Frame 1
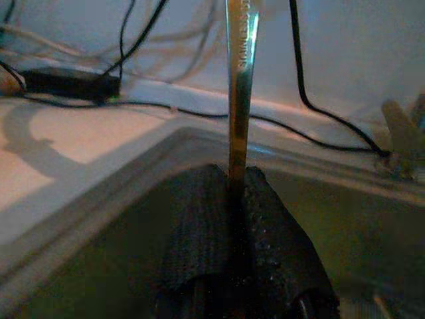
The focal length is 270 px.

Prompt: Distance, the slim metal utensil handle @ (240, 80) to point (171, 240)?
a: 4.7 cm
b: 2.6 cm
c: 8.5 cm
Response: a

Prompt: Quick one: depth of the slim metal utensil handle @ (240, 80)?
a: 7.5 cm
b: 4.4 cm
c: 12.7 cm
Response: a

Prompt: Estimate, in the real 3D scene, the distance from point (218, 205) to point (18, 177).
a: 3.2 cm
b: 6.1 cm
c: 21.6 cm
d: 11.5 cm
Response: c

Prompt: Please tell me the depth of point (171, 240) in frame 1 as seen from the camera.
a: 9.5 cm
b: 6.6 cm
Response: b

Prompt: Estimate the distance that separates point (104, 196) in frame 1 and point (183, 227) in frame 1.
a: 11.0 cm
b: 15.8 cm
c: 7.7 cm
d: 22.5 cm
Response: b

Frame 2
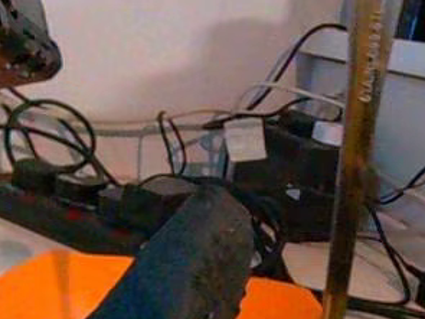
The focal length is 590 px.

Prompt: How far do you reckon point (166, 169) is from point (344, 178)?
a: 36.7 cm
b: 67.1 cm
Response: b

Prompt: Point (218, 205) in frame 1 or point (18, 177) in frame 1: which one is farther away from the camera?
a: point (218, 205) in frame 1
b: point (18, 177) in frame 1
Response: b

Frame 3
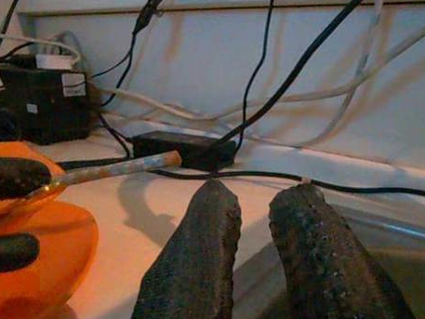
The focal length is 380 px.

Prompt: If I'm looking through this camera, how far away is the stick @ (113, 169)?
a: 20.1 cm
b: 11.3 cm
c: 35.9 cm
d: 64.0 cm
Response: a

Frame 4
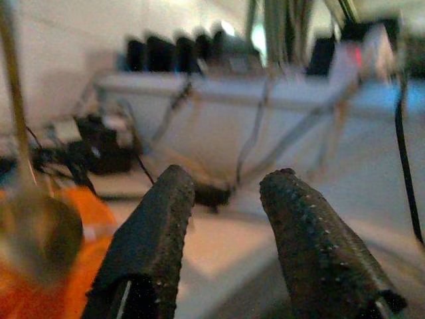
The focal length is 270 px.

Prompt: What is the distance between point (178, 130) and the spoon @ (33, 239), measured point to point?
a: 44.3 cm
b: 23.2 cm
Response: a

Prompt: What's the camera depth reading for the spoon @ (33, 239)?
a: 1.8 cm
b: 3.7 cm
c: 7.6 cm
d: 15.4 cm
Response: d

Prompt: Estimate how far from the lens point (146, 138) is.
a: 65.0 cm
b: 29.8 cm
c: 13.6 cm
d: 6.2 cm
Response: a

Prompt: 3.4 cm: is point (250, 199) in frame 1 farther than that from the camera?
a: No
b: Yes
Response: b

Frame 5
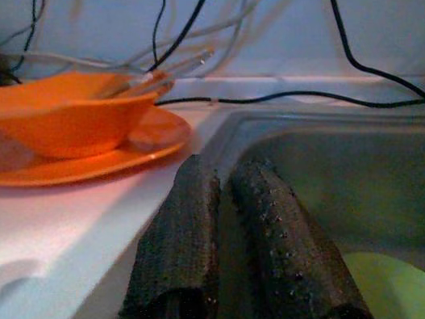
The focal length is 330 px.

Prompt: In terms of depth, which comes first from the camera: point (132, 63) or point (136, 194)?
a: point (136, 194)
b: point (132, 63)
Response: a

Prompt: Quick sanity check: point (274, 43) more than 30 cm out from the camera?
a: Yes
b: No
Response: a

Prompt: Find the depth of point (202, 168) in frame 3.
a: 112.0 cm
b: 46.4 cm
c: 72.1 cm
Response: b

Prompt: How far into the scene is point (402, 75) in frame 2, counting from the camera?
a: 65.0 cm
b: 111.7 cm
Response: a

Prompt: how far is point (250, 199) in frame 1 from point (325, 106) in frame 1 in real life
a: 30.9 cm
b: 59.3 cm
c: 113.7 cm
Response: a

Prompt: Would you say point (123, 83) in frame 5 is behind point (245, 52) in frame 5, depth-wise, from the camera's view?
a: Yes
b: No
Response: b

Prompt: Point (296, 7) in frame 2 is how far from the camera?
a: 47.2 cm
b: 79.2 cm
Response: b

